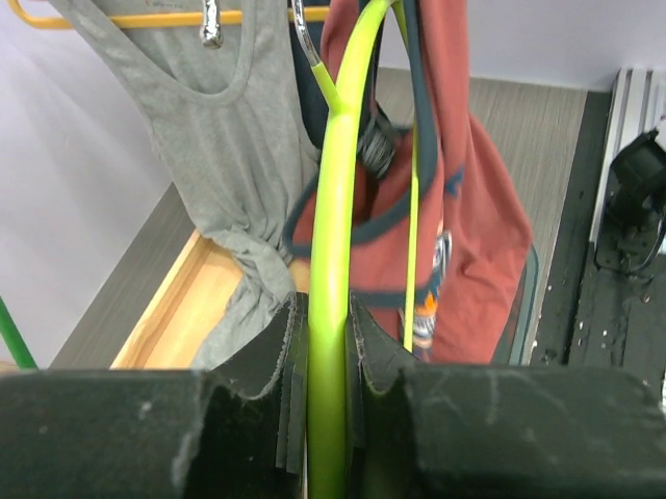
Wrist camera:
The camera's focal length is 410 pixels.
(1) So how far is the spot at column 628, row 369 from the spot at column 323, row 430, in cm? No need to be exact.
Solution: 56 centimetres.
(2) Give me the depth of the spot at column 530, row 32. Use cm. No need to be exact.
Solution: 71 centimetres.
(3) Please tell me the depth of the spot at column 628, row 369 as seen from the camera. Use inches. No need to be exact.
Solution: 20 inches.
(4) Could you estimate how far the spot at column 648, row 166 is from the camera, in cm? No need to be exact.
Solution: 48 centimetres.
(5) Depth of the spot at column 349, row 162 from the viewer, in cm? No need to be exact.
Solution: 13 centimetres.
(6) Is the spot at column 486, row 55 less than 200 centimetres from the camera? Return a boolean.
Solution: True
